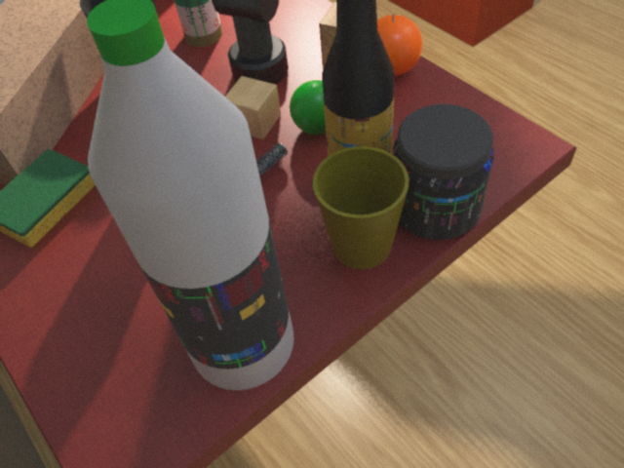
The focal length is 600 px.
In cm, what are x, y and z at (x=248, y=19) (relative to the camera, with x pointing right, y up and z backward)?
(-6.8, 23.0, -64.5)

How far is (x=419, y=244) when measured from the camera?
1.828 feet

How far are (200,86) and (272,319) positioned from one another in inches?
7.58

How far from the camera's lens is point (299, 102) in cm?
61.6

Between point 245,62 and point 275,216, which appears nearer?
point 275,216

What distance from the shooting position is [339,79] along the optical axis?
47.5cm

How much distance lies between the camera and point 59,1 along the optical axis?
27.54 inches

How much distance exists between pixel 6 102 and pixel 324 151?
32.0cm

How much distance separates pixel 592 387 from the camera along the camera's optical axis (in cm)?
127.3

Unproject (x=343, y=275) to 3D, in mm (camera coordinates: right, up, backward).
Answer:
(29, -37, -543)

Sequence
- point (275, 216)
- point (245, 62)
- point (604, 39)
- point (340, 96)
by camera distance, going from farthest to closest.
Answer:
1. point (604, 39)
2. point (245, 62)
3. point (275, 216)
4. point (340, 96)

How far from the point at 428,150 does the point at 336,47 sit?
111 mm

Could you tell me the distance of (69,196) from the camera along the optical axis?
60.7 cm

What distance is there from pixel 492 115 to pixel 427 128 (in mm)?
176

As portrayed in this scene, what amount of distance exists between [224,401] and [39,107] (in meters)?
0.382

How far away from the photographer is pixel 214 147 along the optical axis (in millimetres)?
301

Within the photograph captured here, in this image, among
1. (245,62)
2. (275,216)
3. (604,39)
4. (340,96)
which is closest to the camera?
(340,96)

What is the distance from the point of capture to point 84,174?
24.16 inches

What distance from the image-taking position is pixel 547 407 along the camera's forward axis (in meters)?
1.256

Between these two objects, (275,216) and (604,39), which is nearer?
(275,216)

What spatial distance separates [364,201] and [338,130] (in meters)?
0.075

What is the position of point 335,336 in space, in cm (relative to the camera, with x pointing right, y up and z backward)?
(2.0, -8.6, -50.7)
